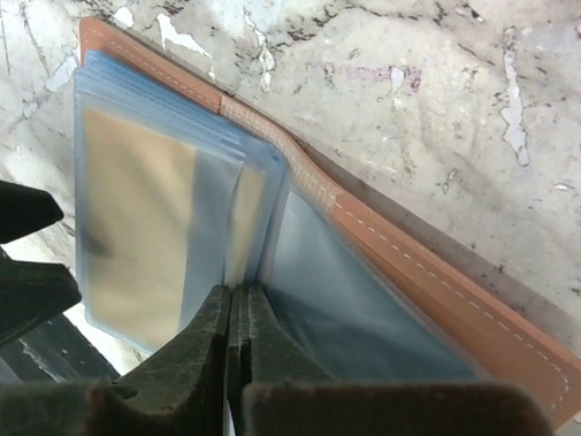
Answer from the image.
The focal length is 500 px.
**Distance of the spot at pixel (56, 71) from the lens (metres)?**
0.175

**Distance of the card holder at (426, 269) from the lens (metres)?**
0.107

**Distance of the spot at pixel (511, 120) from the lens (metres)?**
0.091

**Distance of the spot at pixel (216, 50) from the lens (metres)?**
0.127

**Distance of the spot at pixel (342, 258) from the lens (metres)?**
0.117

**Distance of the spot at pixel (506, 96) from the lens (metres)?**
0.090

